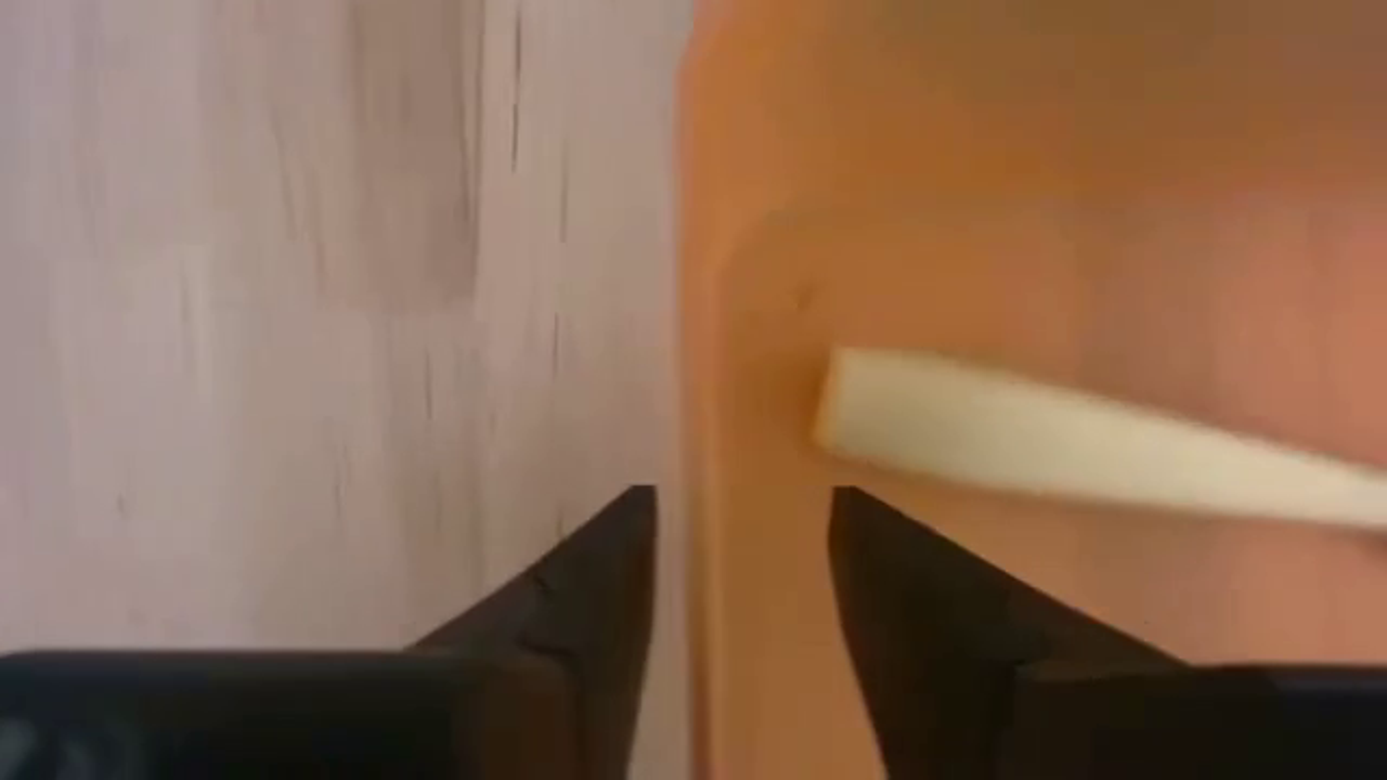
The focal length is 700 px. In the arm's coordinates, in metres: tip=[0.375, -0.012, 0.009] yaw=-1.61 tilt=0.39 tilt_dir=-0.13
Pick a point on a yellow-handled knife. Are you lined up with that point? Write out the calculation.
Yellow-handled knife: pixel (1084, 460)
Spot straight below the gripper: (745, 502)
Gap right in the picture ≈ 0.058 m
Gap up in the picture ≈ 0.007 m
Picture right, in the arm's axes = (cos(yaw), sin(yaw)) = (cos(-1.61), sin(-1.61)) = (-0.039, -0.999)
Picture up, in the arm's axes = (-sin(yaw), cos(yaw)) = (0.999, -0.039)
Move = gap right × picture right + gap up × picture up = 0.058 × (-0.039, -0.999) + 0.007 × (0.999, -0.039) = (0.005, -0.058) m
New position = tip + move = (0.375, -0.012) + (0.005, -0.058) = (0.380, -0.070) m
Length of the move = √(0.005² + (-0.058)²) = 0.058 m
Lined up (within 0.02 m)? 0.058 ≥ 0.02, so no
